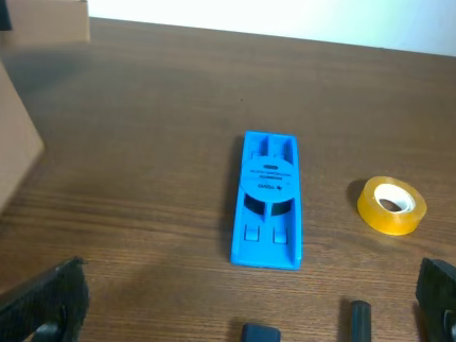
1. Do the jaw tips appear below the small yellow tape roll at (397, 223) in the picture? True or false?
True.
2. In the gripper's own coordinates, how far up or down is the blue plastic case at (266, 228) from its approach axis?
Down by 102 millimetres.
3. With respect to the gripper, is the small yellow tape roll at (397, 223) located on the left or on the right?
Right.
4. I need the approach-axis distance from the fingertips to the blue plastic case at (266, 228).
154 millimetres.
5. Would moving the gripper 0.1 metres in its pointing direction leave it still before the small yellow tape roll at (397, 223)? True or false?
True.
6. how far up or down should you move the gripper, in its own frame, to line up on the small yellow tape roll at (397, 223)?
Down by 106 millimetres.
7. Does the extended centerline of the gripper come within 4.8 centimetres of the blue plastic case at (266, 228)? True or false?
False.
